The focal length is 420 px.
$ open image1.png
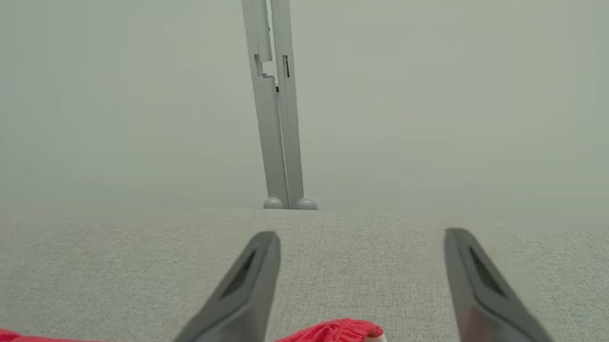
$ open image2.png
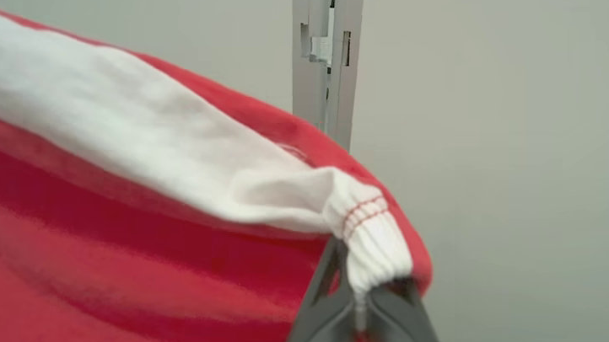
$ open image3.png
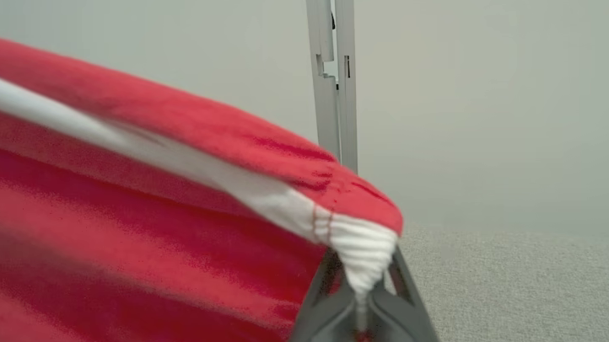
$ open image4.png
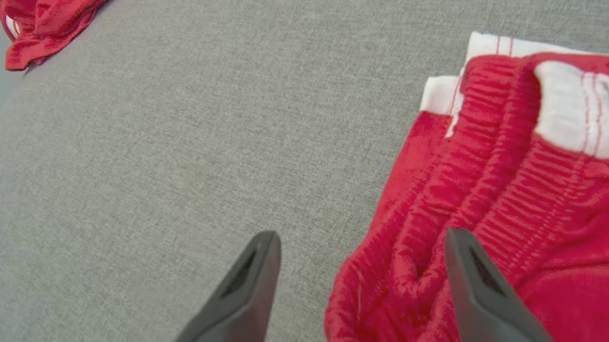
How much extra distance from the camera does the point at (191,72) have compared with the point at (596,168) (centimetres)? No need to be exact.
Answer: 17
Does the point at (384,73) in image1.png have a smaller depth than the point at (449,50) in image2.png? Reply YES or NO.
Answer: NO
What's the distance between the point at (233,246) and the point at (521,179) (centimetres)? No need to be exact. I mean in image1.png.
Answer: 54
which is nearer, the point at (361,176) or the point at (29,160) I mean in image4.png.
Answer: point at (361,176)
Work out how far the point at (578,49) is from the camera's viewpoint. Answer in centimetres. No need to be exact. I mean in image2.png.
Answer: 36
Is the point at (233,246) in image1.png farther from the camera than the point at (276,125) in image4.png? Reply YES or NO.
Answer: YES
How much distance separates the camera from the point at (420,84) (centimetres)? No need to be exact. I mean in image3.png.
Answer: 66
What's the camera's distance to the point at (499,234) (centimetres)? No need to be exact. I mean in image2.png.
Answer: 45
